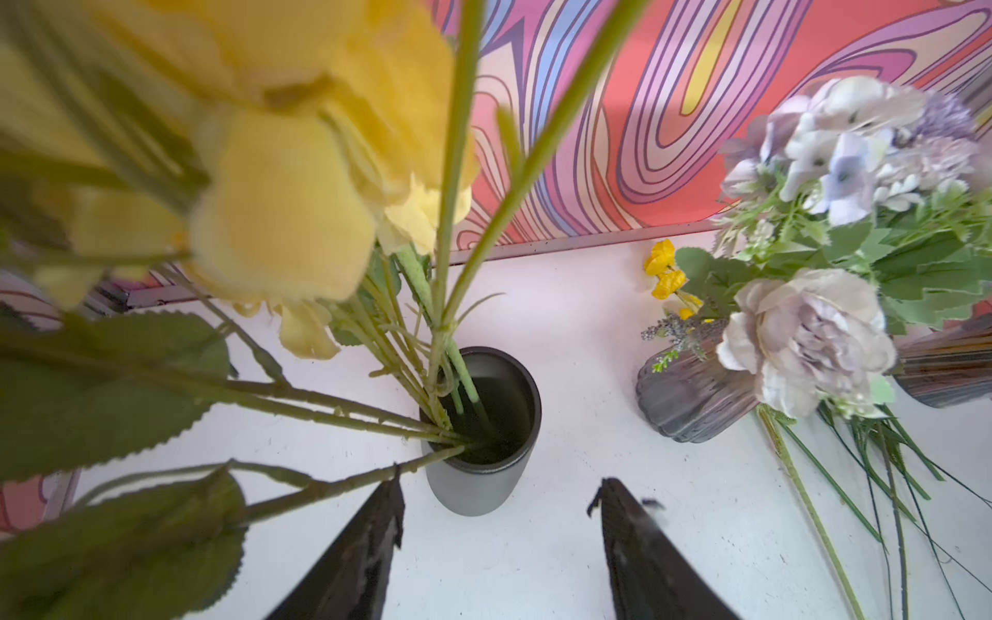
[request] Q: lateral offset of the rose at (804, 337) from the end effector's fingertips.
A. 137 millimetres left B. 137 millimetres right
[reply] B
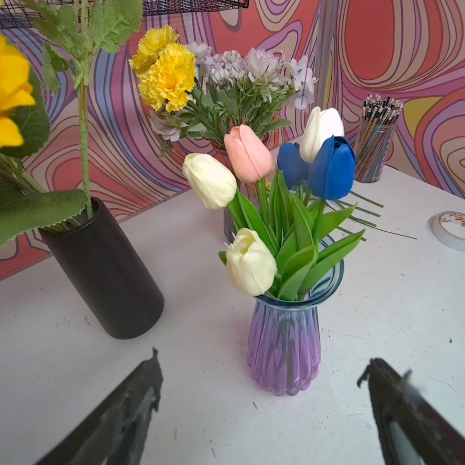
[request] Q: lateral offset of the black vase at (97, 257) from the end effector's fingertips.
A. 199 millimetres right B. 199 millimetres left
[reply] B
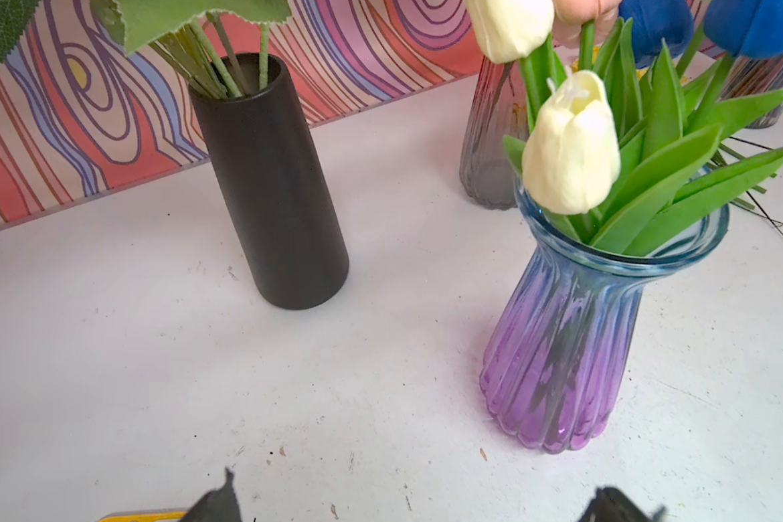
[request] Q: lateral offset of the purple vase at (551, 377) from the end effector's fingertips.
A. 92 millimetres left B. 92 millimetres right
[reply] B
